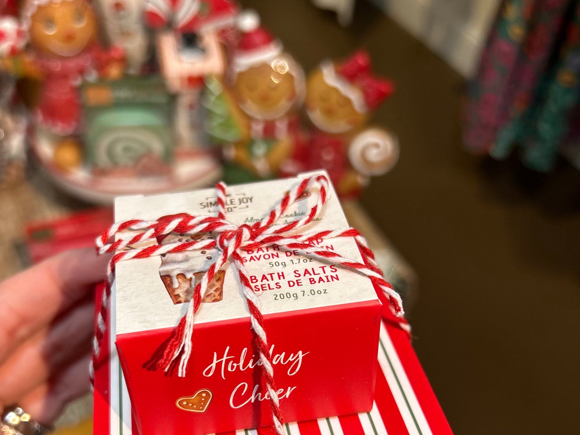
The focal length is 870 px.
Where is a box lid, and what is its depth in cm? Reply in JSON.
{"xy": [261, 265], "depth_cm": 22.0}
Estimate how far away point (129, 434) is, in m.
0.23
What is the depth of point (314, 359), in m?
0.22
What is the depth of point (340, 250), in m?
0.22
